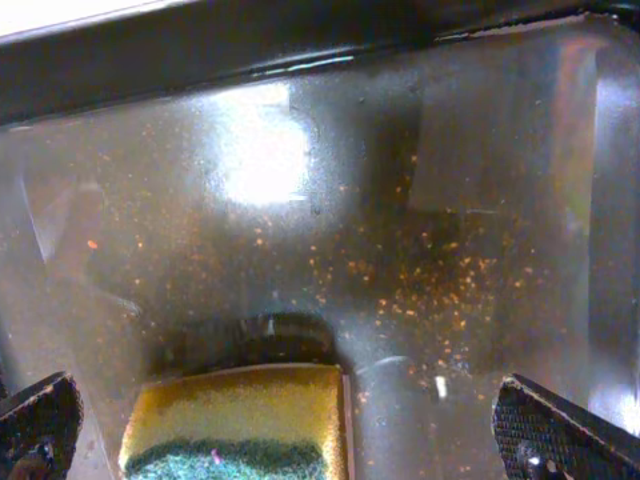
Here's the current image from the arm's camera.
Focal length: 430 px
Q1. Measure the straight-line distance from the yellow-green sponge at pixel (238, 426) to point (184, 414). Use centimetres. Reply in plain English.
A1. Taking depth into account, the yellow-green sponge at pixel (238, 426) and point (184, 414) are 1.4 centimetres apart.

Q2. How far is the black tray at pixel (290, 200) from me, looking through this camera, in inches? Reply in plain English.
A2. The distance from the camera to the black tray at pixel (290, 200) is 4.1 inches.

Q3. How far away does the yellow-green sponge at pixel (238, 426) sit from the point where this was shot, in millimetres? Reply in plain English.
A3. Measured from the camera, the yellow-green sponge at pixel (238, 426) is 98 millimetres away.

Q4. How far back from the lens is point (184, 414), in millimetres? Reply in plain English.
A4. Seen from the camera, point (184, 414) lies at a depth of 102 millimetres.

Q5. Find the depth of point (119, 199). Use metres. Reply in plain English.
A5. Along the camera's viewing axis, point (119, 199) is 0.107 metres out.

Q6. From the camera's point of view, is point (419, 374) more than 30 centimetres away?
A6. Nope.

